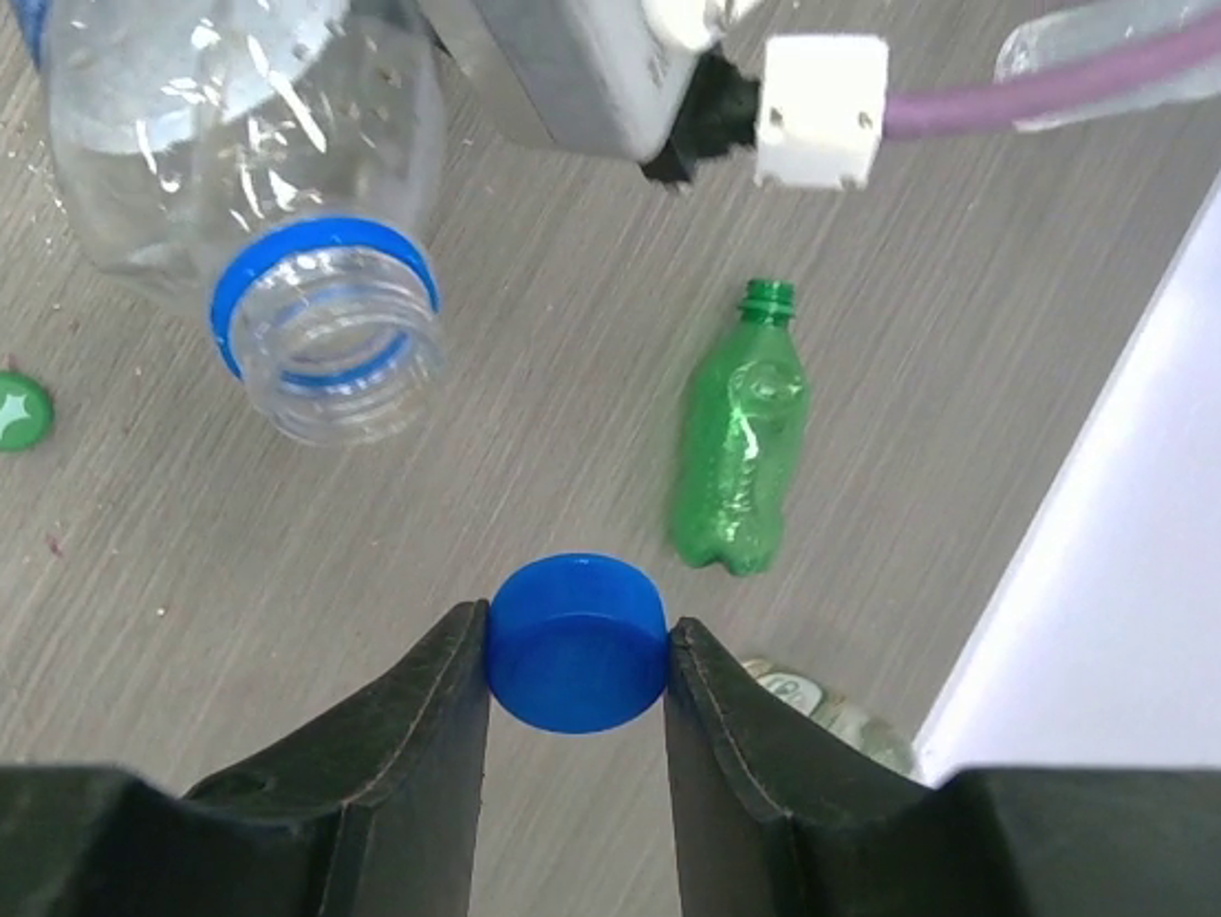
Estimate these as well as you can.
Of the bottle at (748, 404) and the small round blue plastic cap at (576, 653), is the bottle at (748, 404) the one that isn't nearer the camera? yes
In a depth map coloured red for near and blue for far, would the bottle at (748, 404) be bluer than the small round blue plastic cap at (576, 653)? yes
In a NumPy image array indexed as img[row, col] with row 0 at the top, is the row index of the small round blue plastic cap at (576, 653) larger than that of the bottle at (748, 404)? yes
